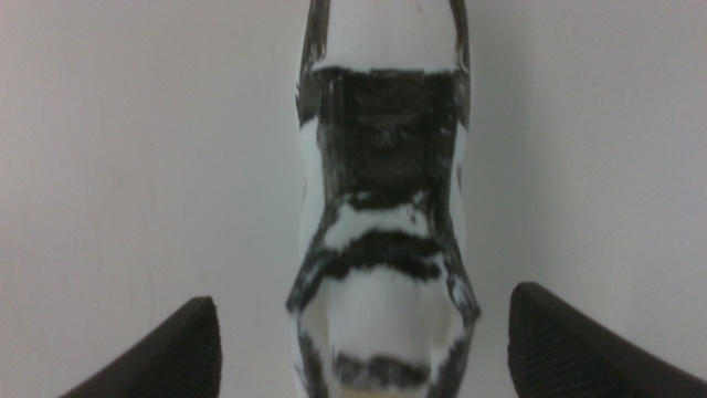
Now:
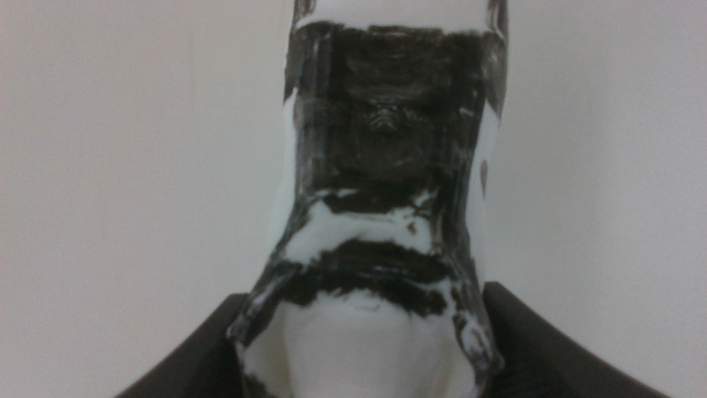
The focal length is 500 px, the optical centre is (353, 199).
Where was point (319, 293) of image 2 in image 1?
moved
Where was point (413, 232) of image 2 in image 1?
moved
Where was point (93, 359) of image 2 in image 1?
out of view
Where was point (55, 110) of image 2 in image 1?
out of view
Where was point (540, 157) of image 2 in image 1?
out of view
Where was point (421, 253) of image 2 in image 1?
moved
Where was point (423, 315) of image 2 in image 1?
moved
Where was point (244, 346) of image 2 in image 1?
on the gripper
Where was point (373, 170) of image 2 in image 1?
moved
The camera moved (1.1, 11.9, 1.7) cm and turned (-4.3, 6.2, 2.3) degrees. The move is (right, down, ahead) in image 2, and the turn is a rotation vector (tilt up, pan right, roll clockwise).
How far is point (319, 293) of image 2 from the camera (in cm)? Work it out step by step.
Match in image 1: it moved, so can't triangulate
Estimated depth: about 8.8 cm
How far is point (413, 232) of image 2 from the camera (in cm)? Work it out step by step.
Match in image 1: it moved, so can't triangulate
Estimated depth: about 9.1 cm
